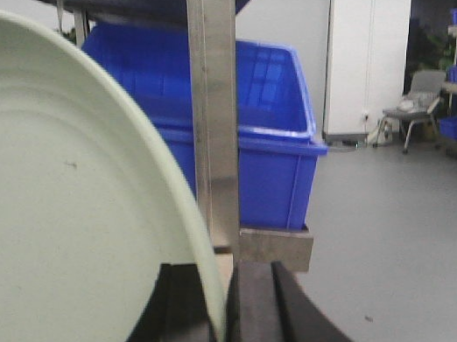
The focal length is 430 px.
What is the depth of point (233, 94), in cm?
59.1
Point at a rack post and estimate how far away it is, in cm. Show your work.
Pixel: (214, 111)
Endpoints: (193, 121), (236, 119)
Apparent size = √((236 − 193)² + (121 − 119)²) = 43 px
Physical size ≈ 6.1 cm
Depth = focal length × physical size / apparent size = 430 × 6.1 / 43 = 61.0 cm
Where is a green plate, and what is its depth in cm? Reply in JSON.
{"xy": [47, 226], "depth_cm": 15.3}
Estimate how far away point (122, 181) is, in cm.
13.8
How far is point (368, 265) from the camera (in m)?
2.136
